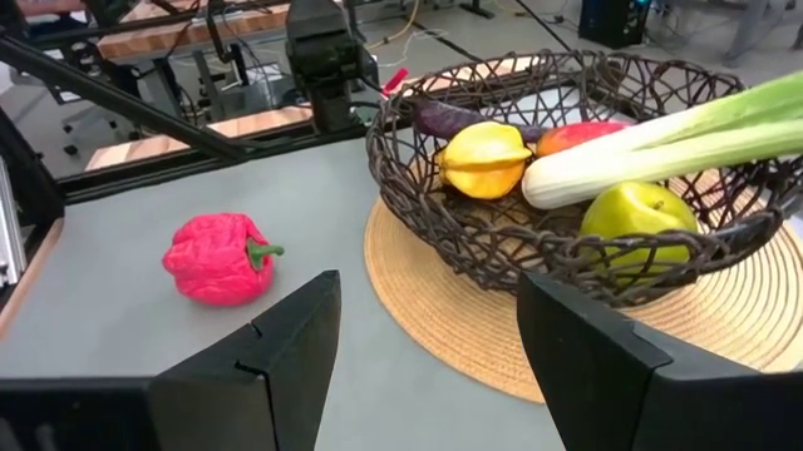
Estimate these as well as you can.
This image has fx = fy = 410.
If this photo were mirrored horizontally, which would appear on the right, the eggplant or the green apple?
[A] the green apple
[B] the eggplant
Answer:
[B] the eggplant
If the eggplant were shoved straight toward the green apple, which way would it slide in the camera's view, right or left?
[A] right
[B] left
Answer:
[A] right
Were the photo printed and hung upside down on a wall, which of the eggplant or the green apple would be seen nearer the ceiling?
[A] the eggplant
[B] the green apple
Answer:
[B] the green apple
